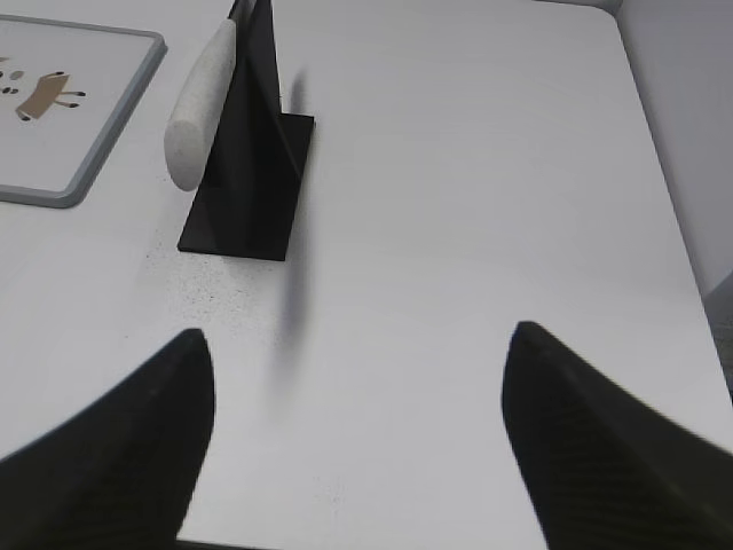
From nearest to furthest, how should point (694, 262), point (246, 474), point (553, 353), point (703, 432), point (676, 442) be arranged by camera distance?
point (676, 442), point (553, 353), point (246, 474), point (703, 432), point (694, 262)

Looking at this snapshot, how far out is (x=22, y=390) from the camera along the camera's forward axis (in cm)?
34.6

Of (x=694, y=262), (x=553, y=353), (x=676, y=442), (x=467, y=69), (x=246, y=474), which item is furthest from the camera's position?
(x=467, y=69)

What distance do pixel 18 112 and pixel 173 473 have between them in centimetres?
49.5

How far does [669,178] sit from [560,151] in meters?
0.09

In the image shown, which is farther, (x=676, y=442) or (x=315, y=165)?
(x=315, y=165)

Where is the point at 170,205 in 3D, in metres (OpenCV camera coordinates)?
(-0.154, -0.037, 0.437)

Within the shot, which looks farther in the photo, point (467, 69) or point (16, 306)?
point (467, 69)

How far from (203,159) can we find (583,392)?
22.4 centimetres

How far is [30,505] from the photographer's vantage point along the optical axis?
6.4 cm

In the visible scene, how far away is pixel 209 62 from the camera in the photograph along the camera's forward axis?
311 mm

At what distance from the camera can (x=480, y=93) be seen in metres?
0.53

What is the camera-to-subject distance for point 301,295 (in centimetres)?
39.5

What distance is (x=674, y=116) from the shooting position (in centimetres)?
49.8

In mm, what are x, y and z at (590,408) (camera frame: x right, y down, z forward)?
(33, 23, 83)

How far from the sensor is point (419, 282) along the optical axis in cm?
40.6

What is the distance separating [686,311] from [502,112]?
230 mm

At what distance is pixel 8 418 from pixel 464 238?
321 millimetres

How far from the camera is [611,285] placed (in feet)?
1.35

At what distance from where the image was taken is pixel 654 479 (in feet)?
0.22

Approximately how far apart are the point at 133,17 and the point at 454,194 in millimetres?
382

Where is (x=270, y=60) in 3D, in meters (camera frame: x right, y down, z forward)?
(-0.074, -0.147, 0.428)

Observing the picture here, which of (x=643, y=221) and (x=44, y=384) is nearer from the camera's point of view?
(x=44, y=384)
